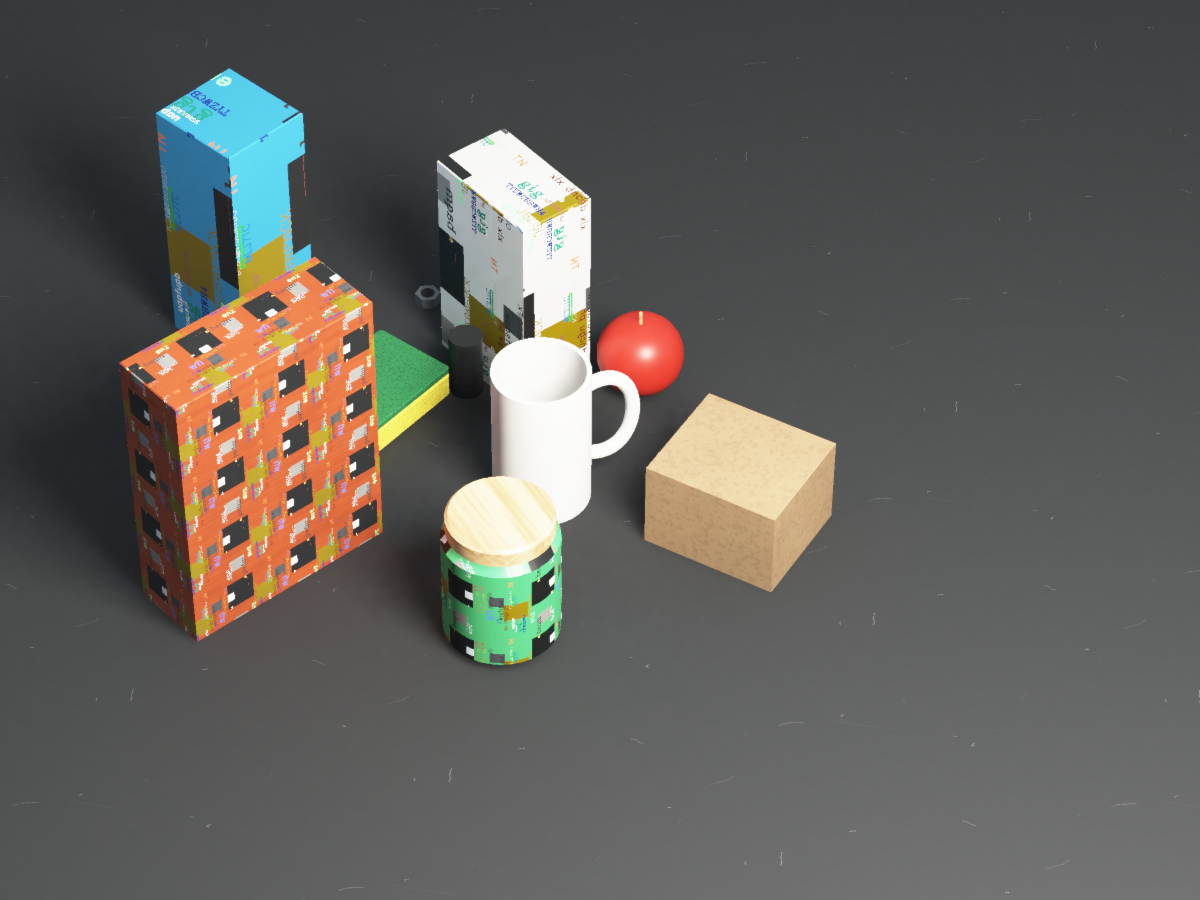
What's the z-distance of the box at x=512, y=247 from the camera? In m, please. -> 2.64
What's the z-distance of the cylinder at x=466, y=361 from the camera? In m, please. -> 2.72
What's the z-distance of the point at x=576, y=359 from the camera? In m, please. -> 2.62
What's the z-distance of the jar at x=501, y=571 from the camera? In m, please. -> 2.50
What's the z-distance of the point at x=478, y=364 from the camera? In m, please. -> 2.73
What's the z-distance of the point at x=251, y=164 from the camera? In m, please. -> 2.65
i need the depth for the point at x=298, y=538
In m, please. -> 2.59
